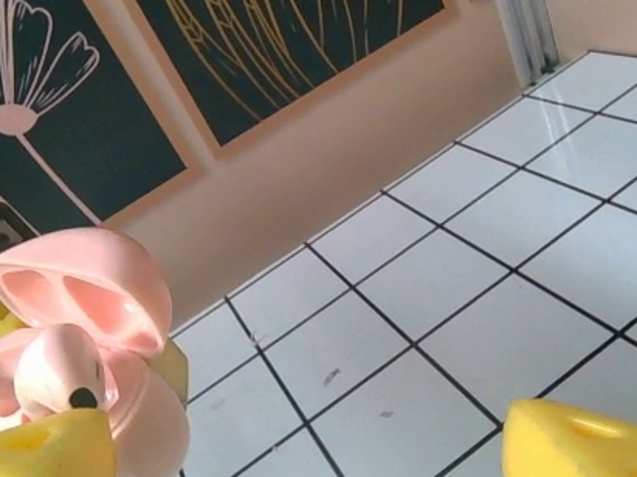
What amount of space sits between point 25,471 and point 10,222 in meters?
0.14

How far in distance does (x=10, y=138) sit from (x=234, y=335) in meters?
0.28

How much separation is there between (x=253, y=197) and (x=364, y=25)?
229mm

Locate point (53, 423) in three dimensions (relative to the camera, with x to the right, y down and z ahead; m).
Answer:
(-0.036, 0.025, 0.083)

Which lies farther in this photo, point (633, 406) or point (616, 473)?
point (633, 406)

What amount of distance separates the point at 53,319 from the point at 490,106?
0.74 m

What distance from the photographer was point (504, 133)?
0.65 metres

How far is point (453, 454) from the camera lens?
393 mm

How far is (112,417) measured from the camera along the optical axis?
10.1 cm

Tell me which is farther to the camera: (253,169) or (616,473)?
(253,169)

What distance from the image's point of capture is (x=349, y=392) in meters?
0.47

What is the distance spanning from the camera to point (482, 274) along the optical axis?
1.655 ft

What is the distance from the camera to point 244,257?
2.331 feet

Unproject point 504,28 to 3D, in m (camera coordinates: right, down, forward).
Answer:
(0.229, -0.258, 0.750)

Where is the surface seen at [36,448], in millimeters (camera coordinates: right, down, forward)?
(-36, 27, 77)

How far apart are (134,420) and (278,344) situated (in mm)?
446

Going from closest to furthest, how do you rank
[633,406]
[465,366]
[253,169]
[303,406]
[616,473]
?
1. [616,473]
2. [633,406]
3. [465,366]
4. [303,406]
5. [253,169]

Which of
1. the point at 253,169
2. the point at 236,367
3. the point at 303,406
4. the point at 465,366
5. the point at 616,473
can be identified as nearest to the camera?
the point at 616,473

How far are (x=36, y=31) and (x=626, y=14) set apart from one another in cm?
58.9

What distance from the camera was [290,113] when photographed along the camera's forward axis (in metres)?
0.67

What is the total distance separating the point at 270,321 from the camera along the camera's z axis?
1.874 feet

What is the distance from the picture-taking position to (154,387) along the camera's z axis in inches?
4.13
